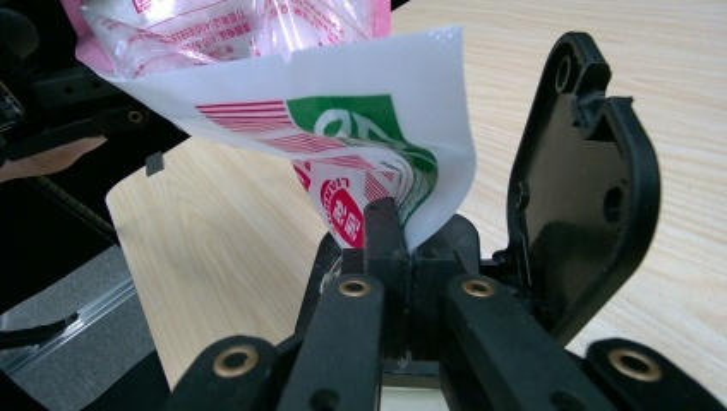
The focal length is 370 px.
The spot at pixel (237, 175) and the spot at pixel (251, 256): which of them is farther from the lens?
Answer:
The spot at pixel (237, 175), it's more distant.
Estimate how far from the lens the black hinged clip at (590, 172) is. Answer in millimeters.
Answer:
The depth is 83mm.
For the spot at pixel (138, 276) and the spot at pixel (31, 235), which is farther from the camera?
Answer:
The spot at pixel (31, 235) is the farther one.
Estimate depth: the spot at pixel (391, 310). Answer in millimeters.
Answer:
79mm or so.
